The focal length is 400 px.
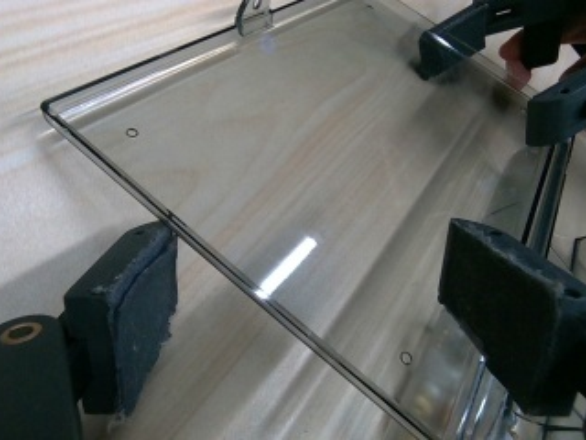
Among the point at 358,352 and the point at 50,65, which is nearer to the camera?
the point at 50,65

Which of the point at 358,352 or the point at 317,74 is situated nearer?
the point at 358,352

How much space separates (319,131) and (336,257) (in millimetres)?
53

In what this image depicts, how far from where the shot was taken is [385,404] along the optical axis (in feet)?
0.42

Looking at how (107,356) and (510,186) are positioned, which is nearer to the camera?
(107,356)

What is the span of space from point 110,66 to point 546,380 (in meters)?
0.14

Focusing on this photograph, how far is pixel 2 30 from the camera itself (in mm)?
107

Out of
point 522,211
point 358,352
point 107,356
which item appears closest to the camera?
point 107,356

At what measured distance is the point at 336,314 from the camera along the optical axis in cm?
13.2

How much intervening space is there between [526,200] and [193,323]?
0.672 ft

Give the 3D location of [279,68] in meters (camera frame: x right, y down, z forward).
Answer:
(-0.006, -0.062, 0.162)

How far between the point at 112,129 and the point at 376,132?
113 mm

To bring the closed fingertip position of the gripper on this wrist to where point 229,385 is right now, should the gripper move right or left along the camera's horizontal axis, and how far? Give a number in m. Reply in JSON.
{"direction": "left", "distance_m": 0.021}

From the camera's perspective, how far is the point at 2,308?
8.4cm

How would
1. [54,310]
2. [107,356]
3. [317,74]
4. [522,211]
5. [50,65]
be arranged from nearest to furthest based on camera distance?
[107,356] < [54,310] < [50,65] < [317,74] < [522,211]

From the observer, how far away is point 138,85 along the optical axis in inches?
4.88

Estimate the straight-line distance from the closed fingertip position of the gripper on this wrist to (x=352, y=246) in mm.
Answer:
38

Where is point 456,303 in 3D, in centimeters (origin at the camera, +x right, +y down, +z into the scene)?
(3.7, 1.9, 9.3)

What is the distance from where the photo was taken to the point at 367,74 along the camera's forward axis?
0.639 feet

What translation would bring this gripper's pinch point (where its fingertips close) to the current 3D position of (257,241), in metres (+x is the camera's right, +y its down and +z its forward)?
(-0.016, -0.001, 0.012)

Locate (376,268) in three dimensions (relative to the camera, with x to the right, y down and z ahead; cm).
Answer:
(3.1, 1.8, 14.9)

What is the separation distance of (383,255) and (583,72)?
10.7cm

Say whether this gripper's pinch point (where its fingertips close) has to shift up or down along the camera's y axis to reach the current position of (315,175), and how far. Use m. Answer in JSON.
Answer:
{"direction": "up", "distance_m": 0.024}

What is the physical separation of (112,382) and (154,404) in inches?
1.39

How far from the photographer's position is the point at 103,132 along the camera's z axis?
0.11 m

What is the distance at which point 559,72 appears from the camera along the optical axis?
0.35m

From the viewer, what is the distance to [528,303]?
72mm
